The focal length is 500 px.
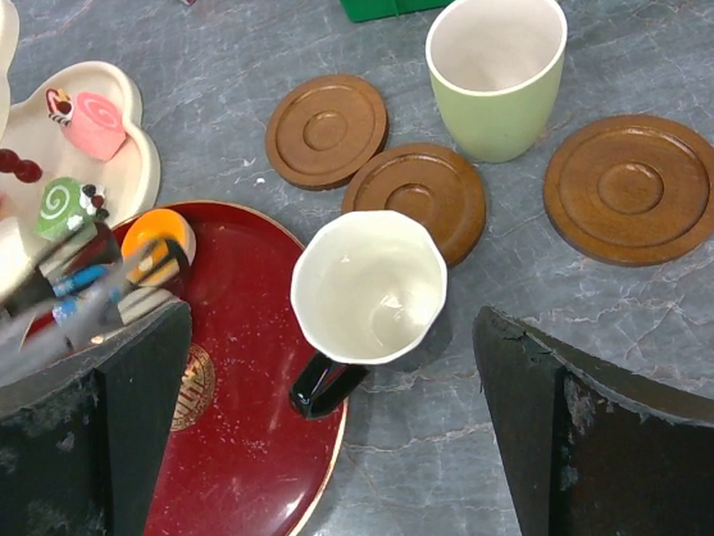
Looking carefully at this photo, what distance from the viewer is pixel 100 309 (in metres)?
0.392

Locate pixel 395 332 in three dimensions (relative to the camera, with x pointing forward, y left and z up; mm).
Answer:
(349, -26, -44)

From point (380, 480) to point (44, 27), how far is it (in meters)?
0.664

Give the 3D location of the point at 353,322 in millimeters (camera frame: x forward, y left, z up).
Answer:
(316, 3, -34)

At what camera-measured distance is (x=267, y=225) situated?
395mm

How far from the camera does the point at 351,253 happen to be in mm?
292

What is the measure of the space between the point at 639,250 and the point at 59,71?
626 mm

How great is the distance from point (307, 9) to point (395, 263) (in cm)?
32.2

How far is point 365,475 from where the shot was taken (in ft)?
1.118

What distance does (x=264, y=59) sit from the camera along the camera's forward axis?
0.484 meters

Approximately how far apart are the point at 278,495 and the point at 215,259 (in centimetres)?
19.2

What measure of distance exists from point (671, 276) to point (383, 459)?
0.727 feet

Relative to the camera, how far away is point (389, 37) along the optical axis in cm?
45.1

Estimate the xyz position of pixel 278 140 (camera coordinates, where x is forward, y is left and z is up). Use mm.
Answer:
(437, 69, 112)

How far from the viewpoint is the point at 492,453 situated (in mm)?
325

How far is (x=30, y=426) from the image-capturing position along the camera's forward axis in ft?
0.233

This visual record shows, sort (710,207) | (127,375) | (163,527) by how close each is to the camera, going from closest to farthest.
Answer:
(127,375) → (710,207) → (163,527)

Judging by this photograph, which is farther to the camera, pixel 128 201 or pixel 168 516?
pixel 128 201

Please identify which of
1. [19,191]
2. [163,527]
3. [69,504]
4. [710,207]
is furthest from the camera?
[19,191]

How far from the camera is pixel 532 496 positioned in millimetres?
110

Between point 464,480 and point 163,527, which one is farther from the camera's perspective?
point 163,527

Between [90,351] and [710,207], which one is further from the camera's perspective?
[710,207]

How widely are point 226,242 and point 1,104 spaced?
0.192m
